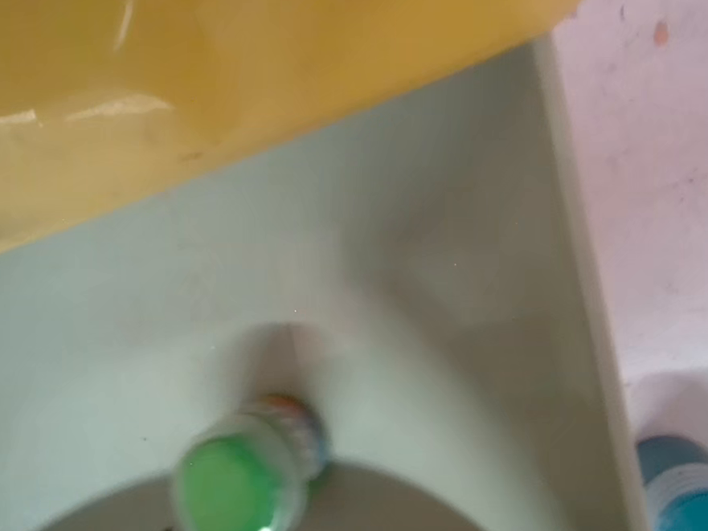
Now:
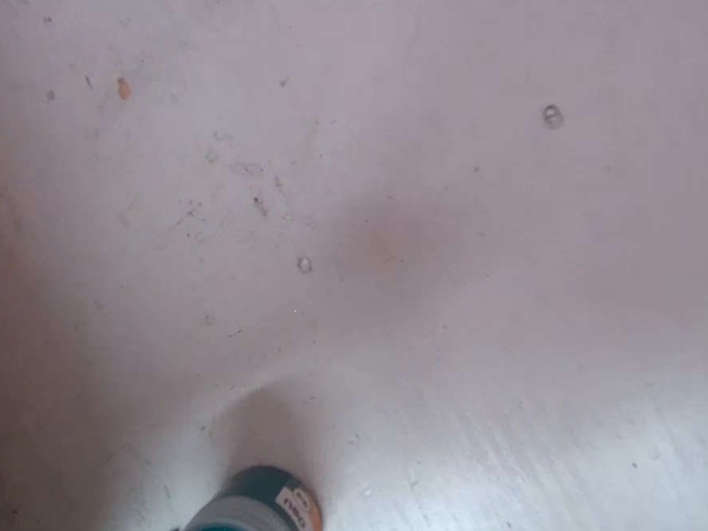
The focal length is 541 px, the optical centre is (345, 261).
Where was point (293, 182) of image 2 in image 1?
out of view
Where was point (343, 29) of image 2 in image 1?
out of view
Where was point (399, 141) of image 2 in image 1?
out of view
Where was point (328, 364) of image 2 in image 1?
out of view
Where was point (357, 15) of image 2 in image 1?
out of view
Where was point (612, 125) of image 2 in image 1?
out of view
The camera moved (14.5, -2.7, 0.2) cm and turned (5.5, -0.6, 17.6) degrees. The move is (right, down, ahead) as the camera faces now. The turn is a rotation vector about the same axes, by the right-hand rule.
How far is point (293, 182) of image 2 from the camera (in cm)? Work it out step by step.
Same point in image 1: out of view, so can't triangulate
Depth by eye: about 16.0 cm
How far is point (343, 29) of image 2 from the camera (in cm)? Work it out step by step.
Same point in image 1: out of view, so can't triangulate
Depth by eye: about 15.5 cm
